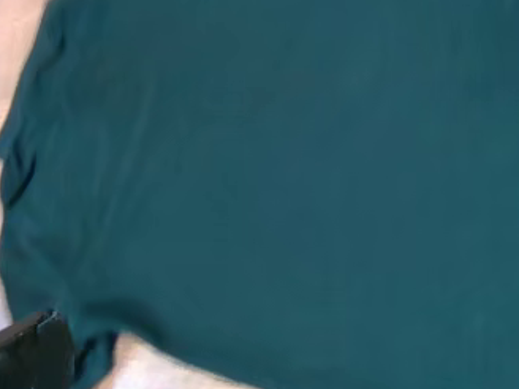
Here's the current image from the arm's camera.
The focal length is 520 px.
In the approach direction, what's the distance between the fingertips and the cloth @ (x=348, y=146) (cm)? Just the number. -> 24.1
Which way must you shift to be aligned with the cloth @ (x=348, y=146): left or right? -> right
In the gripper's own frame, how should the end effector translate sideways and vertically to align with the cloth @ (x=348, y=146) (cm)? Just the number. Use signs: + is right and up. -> 2.4, -6.8
